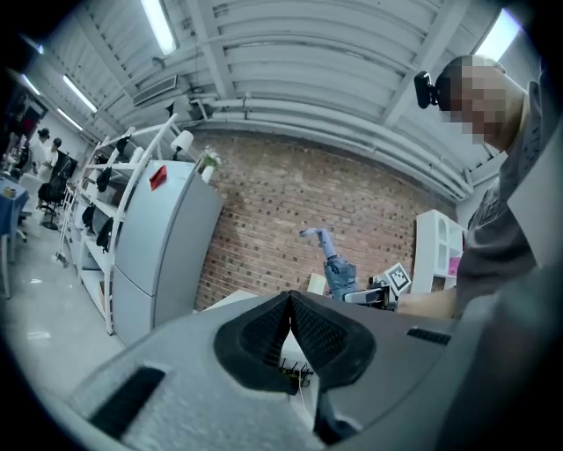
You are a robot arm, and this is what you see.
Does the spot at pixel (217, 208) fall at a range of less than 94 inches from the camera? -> yes
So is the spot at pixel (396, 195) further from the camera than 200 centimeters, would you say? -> no
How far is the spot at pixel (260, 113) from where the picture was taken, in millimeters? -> 1198 millimeters
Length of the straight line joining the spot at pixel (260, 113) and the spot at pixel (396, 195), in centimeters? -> 181.4 centimeters
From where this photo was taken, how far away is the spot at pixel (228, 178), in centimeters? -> 132.8 centimeters
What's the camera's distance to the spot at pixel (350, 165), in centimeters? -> 136.2 centimeters
